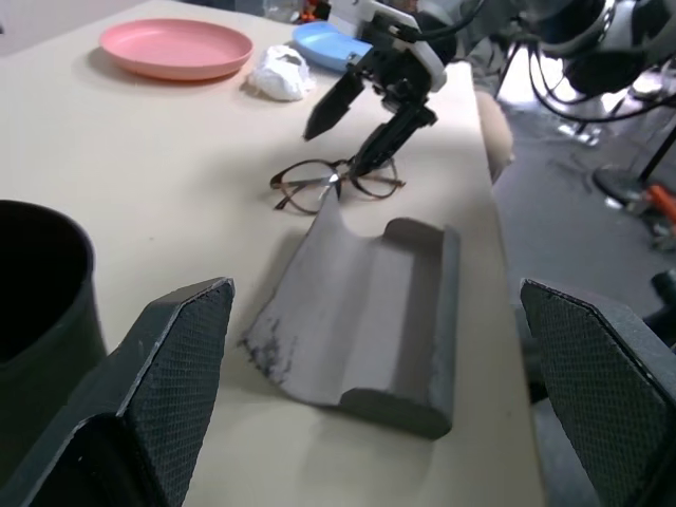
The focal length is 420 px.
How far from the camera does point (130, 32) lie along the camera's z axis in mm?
575

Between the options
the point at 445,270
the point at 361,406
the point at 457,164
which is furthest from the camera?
the point at 457,164

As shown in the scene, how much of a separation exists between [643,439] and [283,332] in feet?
0.640

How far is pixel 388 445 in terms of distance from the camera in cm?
21.0

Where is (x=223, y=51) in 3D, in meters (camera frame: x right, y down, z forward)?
(-0.163, -0.295, 0.593)

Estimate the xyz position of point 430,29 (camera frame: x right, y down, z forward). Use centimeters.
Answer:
(7.2, -17.4, 31.5)

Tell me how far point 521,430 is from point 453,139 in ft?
1.160

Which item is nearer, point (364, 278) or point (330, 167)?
point (364, 278)

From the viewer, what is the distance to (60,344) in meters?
0.118

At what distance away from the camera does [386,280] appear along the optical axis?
0.973ft

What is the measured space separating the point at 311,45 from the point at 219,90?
22.3 centimetres

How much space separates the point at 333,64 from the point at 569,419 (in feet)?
1.965

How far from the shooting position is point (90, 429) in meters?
0.055

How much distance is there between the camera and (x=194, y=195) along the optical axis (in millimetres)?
342

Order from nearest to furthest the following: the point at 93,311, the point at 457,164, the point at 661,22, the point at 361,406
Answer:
the point at 93,311 → the point at 361,406 → the point at 661,22 → the point at 457,164

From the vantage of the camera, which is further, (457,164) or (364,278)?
(457,164)

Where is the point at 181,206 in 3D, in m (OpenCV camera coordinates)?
(-0.123, -0.039, 0.329)

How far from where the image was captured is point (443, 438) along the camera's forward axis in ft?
0.708

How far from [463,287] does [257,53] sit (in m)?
0.503

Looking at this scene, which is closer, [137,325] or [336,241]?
[137,325]

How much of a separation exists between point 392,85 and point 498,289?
17.9 centimetres

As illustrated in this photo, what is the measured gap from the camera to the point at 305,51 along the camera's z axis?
60.3 cm

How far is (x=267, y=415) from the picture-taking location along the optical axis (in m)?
0.212
